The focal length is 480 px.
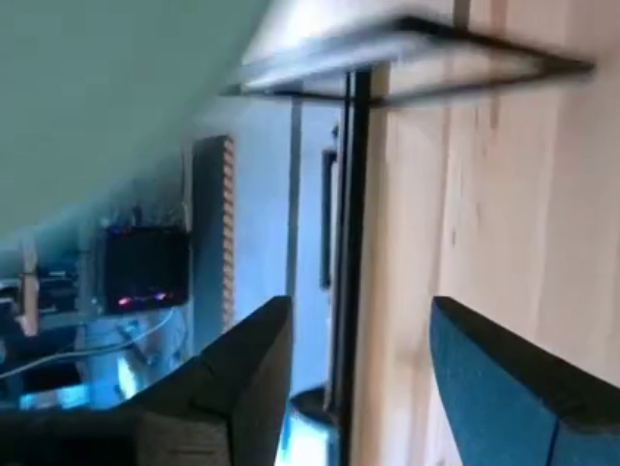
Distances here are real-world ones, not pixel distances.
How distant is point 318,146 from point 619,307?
172.1 centimetres

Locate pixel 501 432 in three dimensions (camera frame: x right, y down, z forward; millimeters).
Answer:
(30, 31, 72)

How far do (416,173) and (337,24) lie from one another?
19.0cm

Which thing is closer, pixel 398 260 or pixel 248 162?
pixel 398 260

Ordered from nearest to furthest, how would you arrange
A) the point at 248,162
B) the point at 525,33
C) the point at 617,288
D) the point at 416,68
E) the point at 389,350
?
the point at 617,288 → the point at 525,33 → the point at 416,68 → the point at 389,350 → the point at 248,162

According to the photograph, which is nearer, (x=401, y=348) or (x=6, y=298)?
(x=401, y=348)

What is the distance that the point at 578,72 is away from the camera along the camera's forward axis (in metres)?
0.302

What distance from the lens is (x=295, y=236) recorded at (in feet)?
6.933

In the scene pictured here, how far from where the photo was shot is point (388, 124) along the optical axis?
447mm

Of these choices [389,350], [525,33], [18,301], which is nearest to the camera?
[525,33]

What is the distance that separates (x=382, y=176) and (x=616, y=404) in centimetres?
40.5

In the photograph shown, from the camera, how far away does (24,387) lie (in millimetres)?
3246

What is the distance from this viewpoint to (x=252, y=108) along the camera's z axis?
7.755ft

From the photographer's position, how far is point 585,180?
308 mm

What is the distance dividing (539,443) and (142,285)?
3.057m

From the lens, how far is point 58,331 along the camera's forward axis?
11.472ft

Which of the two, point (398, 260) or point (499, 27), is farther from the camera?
point (398, 260)

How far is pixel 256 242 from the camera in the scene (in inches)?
93.95

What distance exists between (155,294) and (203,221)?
22.06 inches

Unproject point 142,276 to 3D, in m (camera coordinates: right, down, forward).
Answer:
(-1.015, 0.263, 2.914)

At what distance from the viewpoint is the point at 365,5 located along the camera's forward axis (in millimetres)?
463

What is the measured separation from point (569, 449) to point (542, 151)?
1.035 feet

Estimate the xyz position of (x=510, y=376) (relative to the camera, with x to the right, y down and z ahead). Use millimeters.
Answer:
(29, 21, 69)
